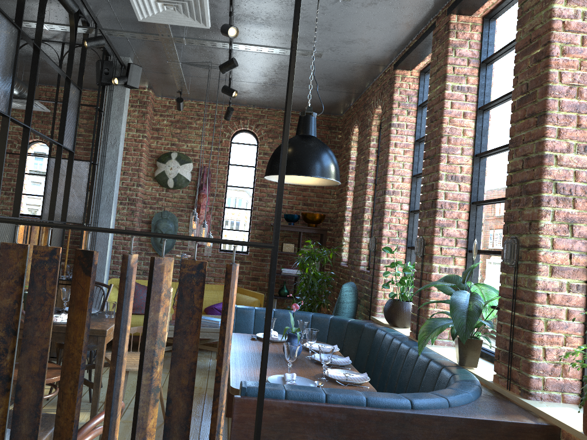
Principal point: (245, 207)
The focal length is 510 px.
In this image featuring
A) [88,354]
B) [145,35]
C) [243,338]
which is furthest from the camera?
[88,354]

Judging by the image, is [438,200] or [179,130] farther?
[179,130]

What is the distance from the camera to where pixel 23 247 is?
1.14 meters

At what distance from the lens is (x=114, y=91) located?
18.4 feet

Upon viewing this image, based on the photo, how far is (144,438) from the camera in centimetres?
112

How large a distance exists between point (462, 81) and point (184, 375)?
3.31 metres

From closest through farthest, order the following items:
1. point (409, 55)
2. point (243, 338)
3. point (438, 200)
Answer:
point (438, 200) < point (243, 338) < point (409, 55)

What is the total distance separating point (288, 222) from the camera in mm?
6825

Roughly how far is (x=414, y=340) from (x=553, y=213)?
1.57 metres

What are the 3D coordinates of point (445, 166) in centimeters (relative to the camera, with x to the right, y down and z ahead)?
(143, -29, 361)

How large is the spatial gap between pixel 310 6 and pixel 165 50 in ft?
5.22

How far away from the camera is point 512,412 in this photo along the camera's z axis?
2220 mm

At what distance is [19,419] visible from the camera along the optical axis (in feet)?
3.64

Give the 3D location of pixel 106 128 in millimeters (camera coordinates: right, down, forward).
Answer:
(-1533, -866, 5577)

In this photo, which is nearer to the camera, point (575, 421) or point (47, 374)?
point (575, 421)

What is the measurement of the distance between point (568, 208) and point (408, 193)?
8.02 ft

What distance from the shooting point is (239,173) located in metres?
7.26

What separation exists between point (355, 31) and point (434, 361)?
2.84 metres

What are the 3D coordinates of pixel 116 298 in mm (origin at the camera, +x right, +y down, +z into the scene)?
(-1510, 1073, 5904)

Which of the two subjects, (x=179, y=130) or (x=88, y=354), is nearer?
(x=88, y=354)

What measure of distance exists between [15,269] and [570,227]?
240 centimetres

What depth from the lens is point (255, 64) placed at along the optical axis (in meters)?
5.48

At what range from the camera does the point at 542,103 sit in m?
2.44
